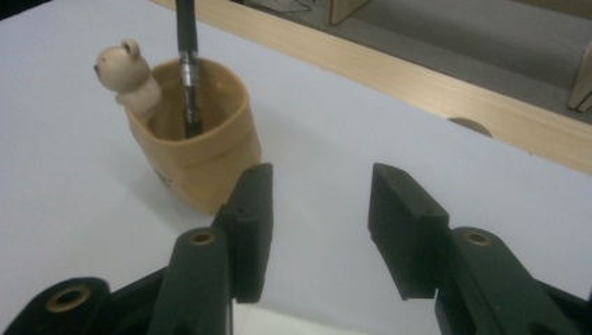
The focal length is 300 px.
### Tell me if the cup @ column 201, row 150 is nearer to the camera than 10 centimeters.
no

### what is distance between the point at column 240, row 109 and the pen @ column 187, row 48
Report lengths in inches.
roughly 2.4 inches

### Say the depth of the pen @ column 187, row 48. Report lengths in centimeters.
roughly 18.9 centimeters

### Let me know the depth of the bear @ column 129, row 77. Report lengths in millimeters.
roughly 162 millimeters

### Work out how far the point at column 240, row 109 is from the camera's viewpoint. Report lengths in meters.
roughly 0.166 meters

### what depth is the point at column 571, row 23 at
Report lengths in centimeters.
roughly 180.3 centimeters

